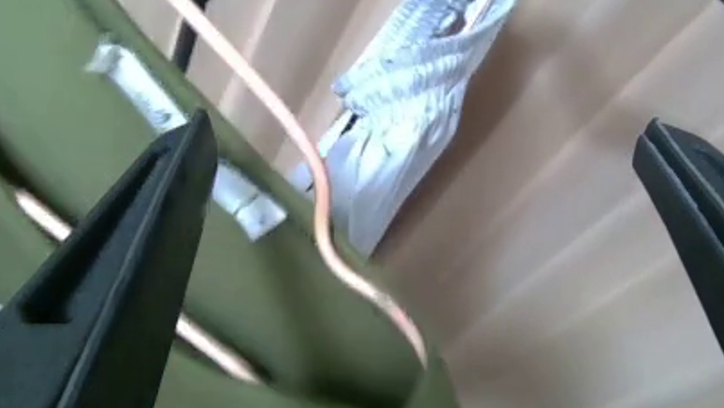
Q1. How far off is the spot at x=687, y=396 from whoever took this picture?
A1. 79.3 cm.

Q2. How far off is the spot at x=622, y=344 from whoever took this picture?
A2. 82.0 cm.

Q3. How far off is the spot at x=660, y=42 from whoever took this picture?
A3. 59.3 cm.

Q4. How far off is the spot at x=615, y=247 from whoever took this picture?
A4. 75.0 cm.

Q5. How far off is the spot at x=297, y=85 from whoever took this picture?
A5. 99.6 cm.

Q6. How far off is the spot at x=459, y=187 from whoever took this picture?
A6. 87.0 cm.

